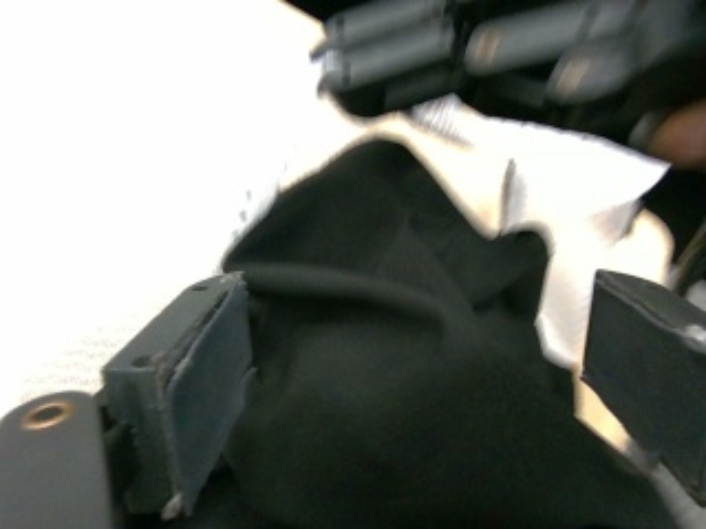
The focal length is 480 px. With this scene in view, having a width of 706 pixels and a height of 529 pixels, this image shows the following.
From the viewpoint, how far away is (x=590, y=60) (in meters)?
0.110

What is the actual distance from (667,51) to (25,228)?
29.8 cm

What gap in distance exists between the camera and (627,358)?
82mm

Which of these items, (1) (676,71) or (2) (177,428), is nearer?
(2) (177,428)

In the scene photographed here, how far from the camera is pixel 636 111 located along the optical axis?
110 mm

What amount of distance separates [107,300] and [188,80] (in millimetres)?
189

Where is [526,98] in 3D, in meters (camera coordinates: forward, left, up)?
(0.123, -0.046, 0.044)

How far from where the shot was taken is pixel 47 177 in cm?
28.8

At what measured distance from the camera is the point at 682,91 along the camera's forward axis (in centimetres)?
10.3

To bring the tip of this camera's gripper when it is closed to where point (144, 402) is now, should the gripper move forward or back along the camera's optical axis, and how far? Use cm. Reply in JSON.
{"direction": "back", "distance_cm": 4.7}

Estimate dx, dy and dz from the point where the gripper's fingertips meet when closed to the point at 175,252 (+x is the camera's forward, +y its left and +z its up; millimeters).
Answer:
(172, 119, 15)

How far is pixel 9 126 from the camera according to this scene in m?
0.300

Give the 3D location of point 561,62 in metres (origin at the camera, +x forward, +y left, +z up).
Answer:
(0.115, -0.051, 0.050)

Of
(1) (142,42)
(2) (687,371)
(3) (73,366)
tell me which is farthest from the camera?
(1) (142,42)

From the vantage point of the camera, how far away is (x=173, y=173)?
317mm

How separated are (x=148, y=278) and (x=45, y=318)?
0.051 meters

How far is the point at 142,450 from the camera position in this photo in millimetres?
68

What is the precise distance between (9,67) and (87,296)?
18.1 cm

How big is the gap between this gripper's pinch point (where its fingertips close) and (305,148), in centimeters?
26.8

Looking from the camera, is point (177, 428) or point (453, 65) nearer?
point (177, 428)

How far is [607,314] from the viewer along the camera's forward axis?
0.088 metres

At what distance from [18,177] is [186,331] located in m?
0.270

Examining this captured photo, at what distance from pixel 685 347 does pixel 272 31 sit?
1.424 ft

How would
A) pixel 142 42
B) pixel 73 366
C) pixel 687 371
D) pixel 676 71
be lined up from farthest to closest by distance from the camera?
pixel 142 42, pixel 73 366, pixel 676 71, pixel 687 371

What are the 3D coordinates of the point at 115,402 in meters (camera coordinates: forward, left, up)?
(0.066, 0.032, -0.019)

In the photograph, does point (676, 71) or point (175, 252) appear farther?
point (175, 252)

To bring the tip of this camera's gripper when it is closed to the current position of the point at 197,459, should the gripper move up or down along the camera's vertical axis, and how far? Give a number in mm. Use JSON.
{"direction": "down", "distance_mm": 23}
